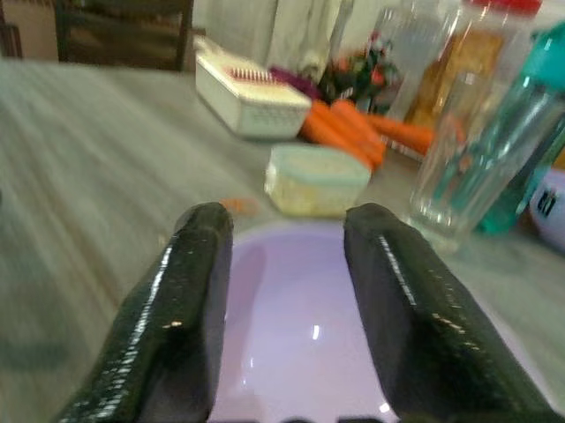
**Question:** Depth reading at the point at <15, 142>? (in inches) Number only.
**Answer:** 12.2

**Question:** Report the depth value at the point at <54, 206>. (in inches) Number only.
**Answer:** 9.8

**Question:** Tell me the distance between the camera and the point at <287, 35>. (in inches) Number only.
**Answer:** 34.1

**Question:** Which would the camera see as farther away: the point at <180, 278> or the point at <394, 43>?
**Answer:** point at <394, 43>

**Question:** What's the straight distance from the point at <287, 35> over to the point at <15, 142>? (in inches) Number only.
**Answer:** 27.7

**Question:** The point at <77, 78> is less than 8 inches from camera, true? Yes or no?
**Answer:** no

